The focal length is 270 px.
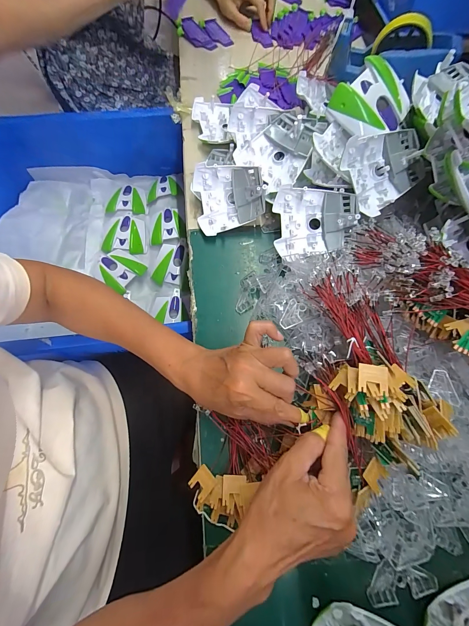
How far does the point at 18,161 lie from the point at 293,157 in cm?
65.3

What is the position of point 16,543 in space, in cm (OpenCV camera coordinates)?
(-20.8, 21.6, 27.4)

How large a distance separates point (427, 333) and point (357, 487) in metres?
0.177

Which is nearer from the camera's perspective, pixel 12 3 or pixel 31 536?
pixel 31 536

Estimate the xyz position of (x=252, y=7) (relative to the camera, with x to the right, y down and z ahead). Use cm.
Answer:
(3.9, -67.0, 53.4)

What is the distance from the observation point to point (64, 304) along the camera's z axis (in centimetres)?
31.9

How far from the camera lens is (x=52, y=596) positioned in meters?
0.312

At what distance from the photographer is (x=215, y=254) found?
1.292ft

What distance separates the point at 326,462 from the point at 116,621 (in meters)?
0.221

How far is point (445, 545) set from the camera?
29.5cm

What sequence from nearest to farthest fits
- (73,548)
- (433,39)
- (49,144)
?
(73,548)
(433,39)
(49,144)

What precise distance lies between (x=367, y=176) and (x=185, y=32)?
1.717 ft

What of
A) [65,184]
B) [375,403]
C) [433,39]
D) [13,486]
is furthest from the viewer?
[65,184]

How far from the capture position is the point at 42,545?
296 millimetres

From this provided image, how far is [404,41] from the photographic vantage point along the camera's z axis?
1.359 feet

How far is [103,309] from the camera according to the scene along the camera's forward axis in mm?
322

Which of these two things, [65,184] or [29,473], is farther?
[65,184]

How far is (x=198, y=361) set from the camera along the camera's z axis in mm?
298

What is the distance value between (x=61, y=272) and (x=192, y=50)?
0.543 meters

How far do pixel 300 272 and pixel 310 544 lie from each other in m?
0.259

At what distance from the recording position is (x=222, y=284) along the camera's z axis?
1.236 ft

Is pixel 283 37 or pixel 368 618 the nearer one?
pixel 368 618

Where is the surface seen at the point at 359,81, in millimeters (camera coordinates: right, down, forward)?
(160, -299, 323)
